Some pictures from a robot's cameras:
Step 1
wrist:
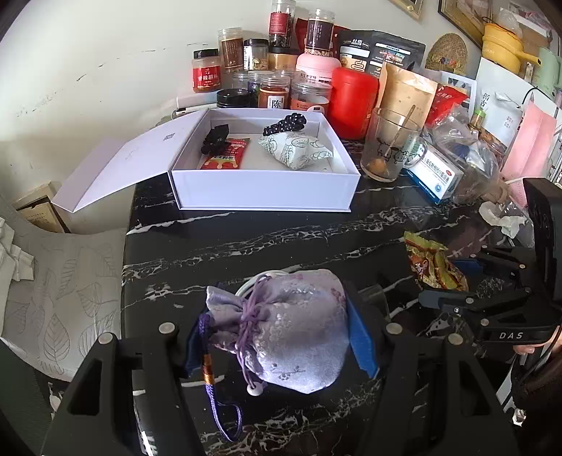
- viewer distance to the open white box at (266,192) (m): 0.263
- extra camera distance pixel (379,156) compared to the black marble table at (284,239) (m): 0.068
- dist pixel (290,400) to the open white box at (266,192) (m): 0.221
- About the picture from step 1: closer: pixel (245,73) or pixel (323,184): pixel (323,184)
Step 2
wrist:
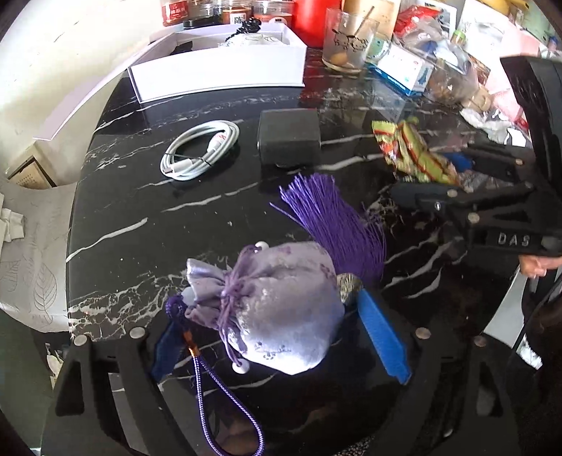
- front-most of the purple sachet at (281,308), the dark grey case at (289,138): purple sachet
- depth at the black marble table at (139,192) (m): 0.156
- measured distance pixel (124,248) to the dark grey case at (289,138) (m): 0.142
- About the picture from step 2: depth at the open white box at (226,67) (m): 0.215
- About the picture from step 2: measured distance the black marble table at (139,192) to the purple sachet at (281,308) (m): 0.150
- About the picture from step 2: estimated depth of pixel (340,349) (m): 0.112
